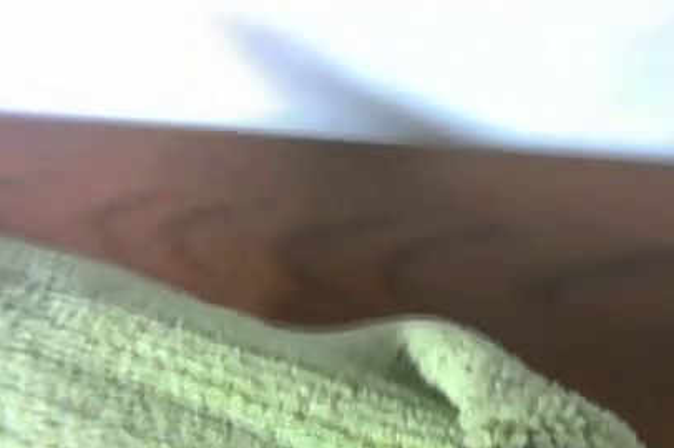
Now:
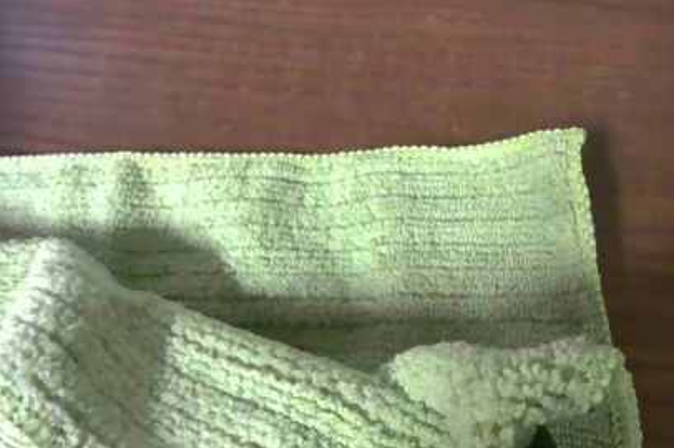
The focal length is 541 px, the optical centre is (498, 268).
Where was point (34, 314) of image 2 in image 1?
out of view
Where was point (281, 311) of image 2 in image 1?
out of view
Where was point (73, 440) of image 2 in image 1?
out of view
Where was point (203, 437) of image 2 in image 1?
out of view
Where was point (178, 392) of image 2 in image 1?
out of view
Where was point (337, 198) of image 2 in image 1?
out of view
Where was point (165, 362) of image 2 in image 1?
out of view
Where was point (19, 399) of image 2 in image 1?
out of view
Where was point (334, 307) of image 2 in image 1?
out of view
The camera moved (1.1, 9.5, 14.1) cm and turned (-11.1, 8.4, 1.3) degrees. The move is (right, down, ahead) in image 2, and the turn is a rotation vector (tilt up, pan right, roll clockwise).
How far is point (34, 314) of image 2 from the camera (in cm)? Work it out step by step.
Match in image 1: out of view, so can't triangulate
Depth by eye ≈ 12.8 cm
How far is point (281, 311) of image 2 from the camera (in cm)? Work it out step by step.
Match in image 1: out of view, so can't triangulate
Depth by eye ≈ 15.2 cm
